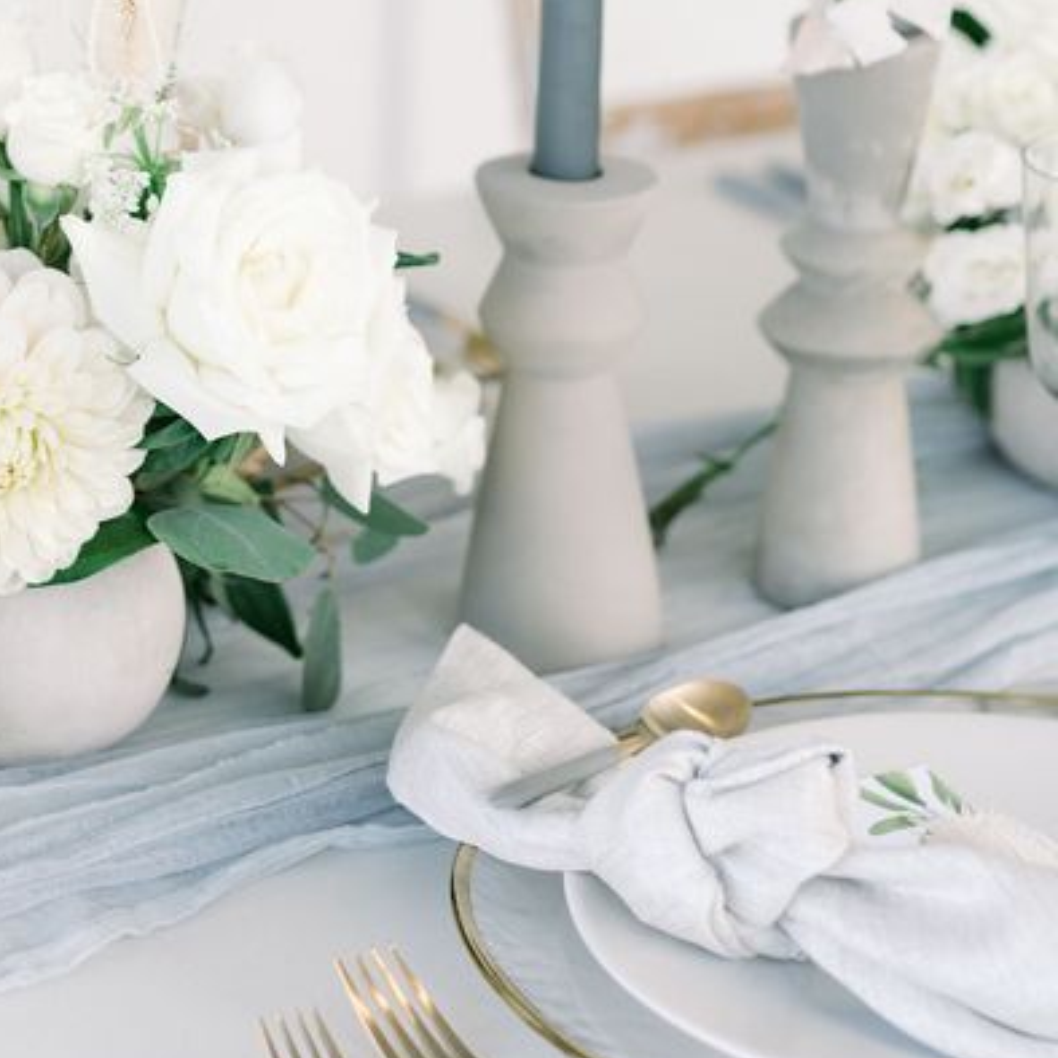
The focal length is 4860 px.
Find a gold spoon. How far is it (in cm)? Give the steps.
Position in the image: (653, 720)
Endpoints: (498, 804), (745, 688)
Size in the image = √((745 − 498)² + (804 − 688)²) = 273 px
Real size ≈ 8.0 cm
Distance from the camera = focal length × real size / size in the image = 4860 × 8.0 / 273 = 142.4 cm
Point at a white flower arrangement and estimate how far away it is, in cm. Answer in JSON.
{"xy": [73, 337], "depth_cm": 135.9}
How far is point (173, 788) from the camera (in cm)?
139.6
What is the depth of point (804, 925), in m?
1.27
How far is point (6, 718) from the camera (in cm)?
140.0
